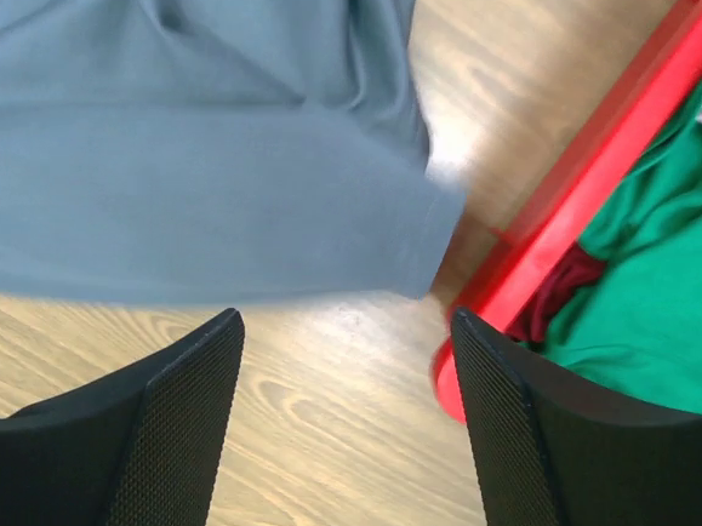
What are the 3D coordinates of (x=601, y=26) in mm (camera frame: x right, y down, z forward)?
(126, -119, 232)

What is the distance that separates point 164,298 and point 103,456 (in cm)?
20.8

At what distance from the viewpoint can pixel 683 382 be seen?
22.5 cm

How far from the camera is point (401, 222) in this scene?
0.258 meters

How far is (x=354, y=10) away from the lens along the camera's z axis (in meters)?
0.230

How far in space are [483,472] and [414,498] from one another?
0.724ft

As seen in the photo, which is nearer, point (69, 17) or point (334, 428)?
point (69, 17)

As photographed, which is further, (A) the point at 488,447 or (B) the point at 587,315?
(B) the point at 587,315

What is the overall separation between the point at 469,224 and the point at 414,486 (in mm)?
172

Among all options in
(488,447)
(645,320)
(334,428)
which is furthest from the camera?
(334,428)

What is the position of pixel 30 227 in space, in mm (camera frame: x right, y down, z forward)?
(-172, -19, 257)

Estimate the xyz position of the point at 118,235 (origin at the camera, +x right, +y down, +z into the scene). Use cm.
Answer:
(-12.6, -1.5, 25.9)

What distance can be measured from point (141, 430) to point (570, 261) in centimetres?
20.1

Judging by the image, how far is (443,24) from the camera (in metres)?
0.232

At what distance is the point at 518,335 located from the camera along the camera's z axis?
0.786ft

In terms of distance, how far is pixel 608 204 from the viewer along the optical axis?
0.664ft

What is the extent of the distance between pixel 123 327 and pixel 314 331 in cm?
10.9

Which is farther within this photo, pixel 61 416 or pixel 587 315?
pixel 587 315

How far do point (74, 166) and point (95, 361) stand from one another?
11.2cm

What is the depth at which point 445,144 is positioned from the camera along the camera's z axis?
247 millimetres

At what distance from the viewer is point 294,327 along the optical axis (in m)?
0.274

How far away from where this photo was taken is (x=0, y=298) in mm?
268

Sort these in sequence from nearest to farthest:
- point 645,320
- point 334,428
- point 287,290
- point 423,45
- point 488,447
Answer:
point 488,447 < point 645,320 < point 423,45 < point 287,290 < point 334,428
